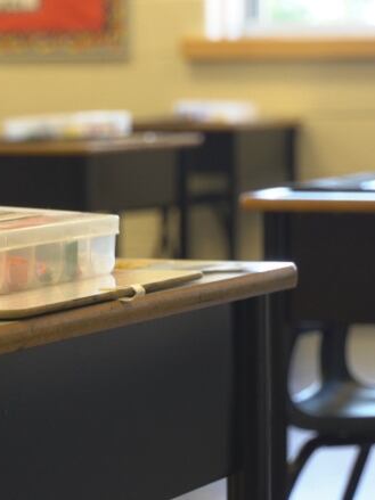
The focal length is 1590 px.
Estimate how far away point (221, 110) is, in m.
5.71
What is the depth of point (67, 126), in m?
4.87
